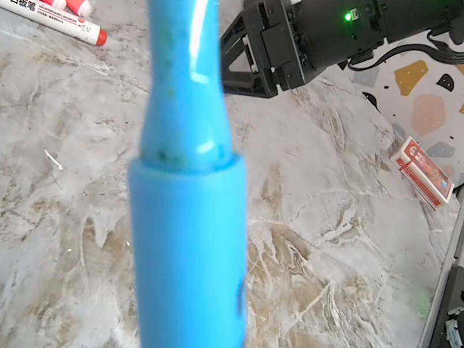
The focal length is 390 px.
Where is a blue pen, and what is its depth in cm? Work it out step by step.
Location: (187, 174)
Opposite edges: (131, 211), (245, 207)
Size in the image = √((245 - 131)² + (211 - 207)²) = 114 px
Physical size ≈ 1.4 cm
Distance from the camera = focal length · physical size / size in the image = 390 · 1.4 / 114 = 4.8 cm
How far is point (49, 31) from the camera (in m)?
0.34
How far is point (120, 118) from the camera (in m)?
0.33
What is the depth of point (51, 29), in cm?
34.2
